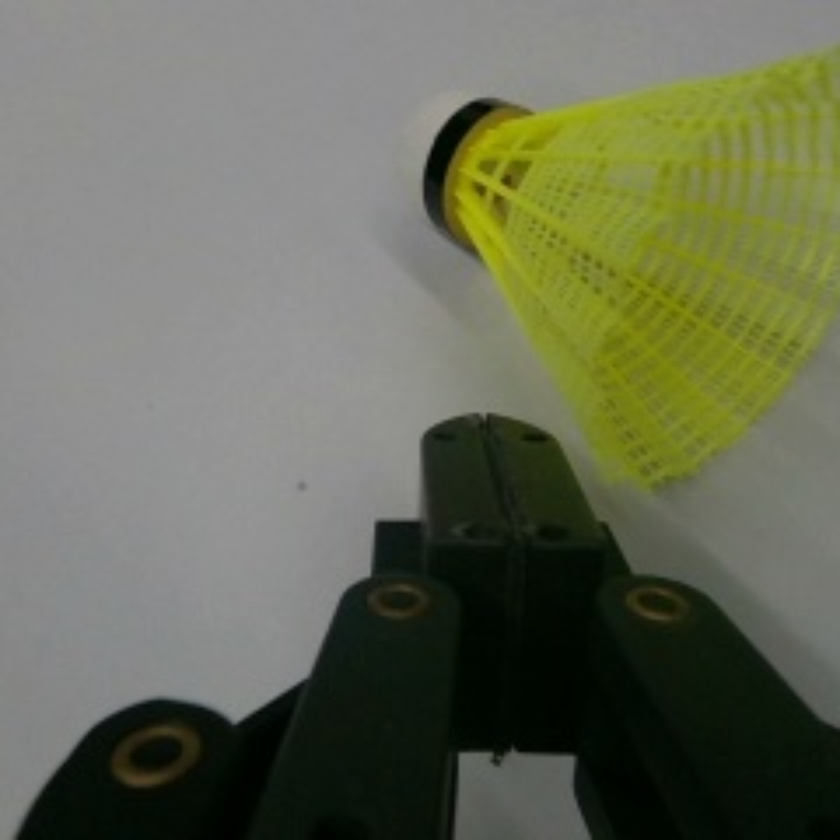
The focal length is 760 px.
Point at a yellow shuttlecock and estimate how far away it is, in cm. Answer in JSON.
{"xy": [687, 288], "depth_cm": 13.8}
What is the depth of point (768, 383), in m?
0.128
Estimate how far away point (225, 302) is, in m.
0.156
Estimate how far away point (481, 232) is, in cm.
13.1
